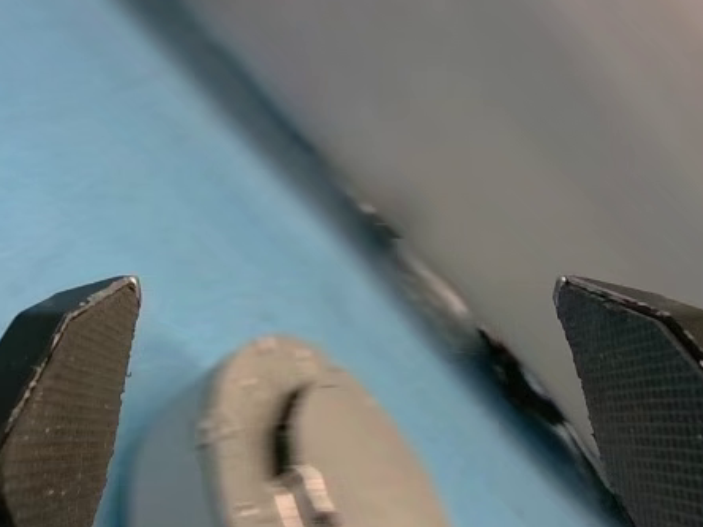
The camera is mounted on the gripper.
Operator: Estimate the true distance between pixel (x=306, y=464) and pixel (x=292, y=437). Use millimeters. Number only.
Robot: 7
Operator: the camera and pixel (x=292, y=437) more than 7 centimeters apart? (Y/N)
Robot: Y
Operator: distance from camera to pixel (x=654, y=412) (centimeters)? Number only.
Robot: 8.1
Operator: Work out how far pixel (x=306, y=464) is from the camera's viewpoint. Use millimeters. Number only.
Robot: 134
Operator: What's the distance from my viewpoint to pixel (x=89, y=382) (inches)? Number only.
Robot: 3.1
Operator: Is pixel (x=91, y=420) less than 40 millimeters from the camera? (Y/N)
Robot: N
